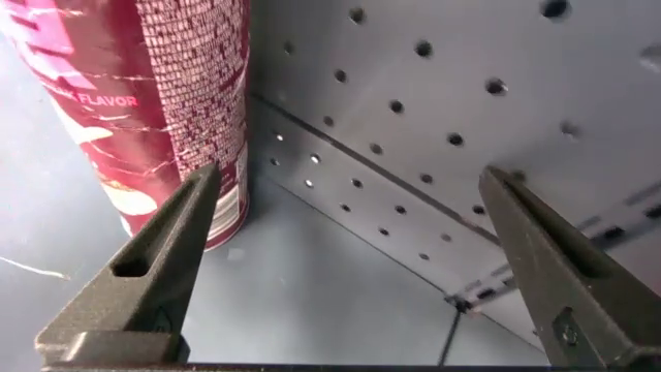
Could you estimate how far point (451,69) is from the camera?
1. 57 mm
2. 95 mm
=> 2
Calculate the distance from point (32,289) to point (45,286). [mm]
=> 5 mm
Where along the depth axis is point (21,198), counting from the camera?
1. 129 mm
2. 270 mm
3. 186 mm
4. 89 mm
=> 3
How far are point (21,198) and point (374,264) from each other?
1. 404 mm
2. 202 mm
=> 2
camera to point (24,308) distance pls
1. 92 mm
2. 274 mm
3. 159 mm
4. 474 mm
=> 3
